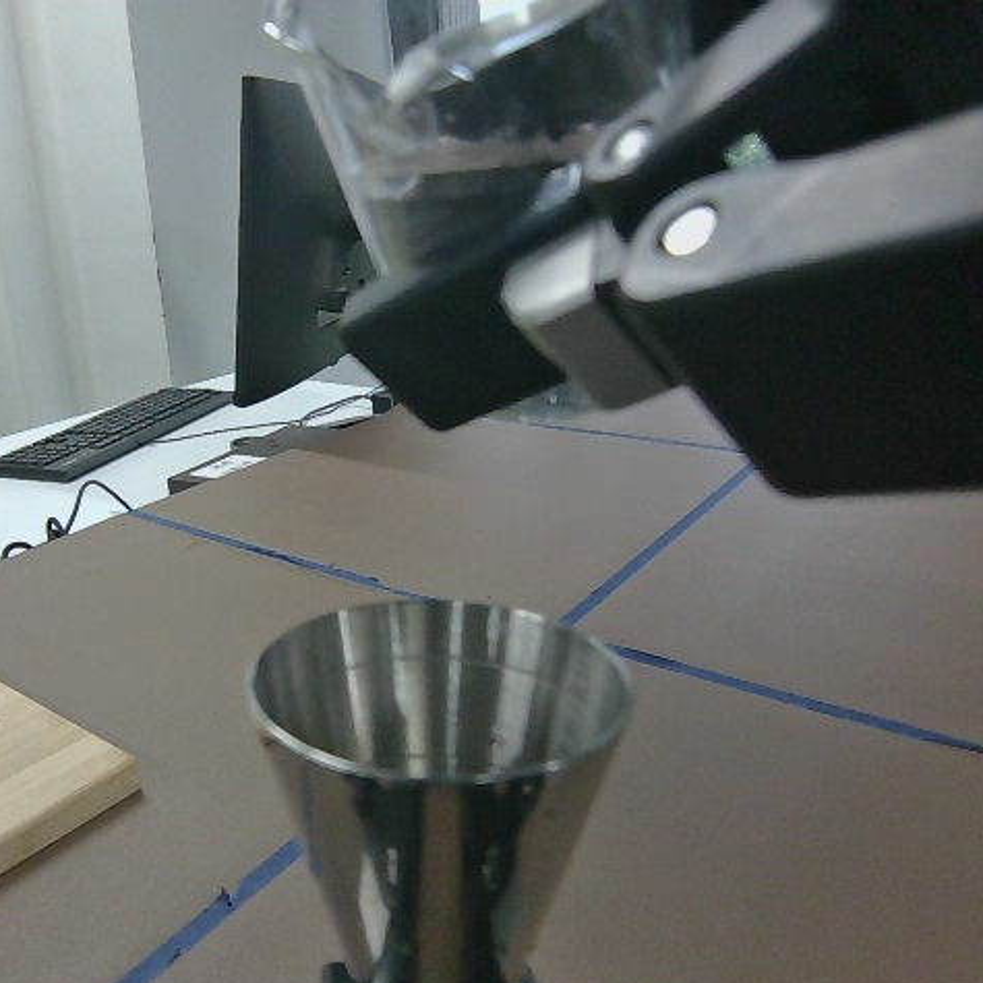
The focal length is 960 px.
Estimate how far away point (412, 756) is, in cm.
15.4
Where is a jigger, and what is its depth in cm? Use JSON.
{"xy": [441, 735], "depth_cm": 15.3}
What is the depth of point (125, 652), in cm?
57.7
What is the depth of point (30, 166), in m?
2.52
